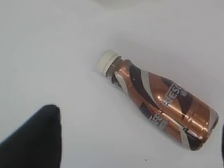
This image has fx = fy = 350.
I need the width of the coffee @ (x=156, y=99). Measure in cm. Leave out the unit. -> 5.3
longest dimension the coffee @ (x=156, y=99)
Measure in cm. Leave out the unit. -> 16.3
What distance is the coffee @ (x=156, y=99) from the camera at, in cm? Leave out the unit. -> 42.2
